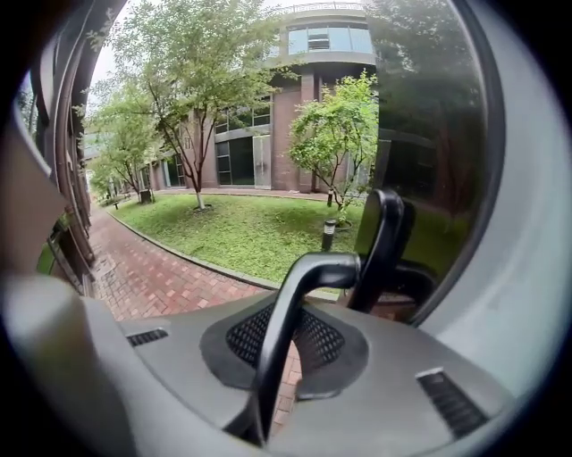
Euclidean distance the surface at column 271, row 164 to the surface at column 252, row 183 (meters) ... 1.43
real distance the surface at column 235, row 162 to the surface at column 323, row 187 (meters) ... 4.70
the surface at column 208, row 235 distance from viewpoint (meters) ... 2.33
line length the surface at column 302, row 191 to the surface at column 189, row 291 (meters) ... 5.52
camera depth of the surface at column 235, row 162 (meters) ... 6.37
